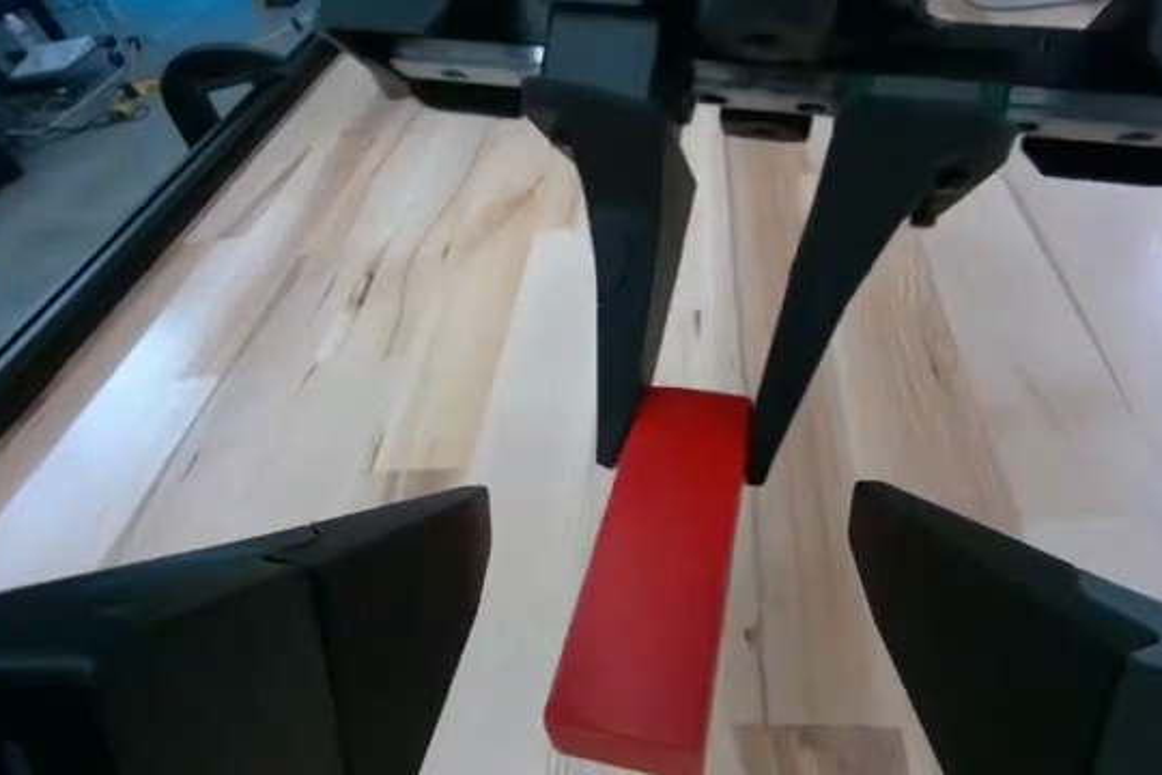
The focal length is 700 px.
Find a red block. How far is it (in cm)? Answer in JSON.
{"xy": [627, 717], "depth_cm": 10.6}
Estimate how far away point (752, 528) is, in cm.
21.7
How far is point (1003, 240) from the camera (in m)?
0.29
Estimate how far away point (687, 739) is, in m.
0.10
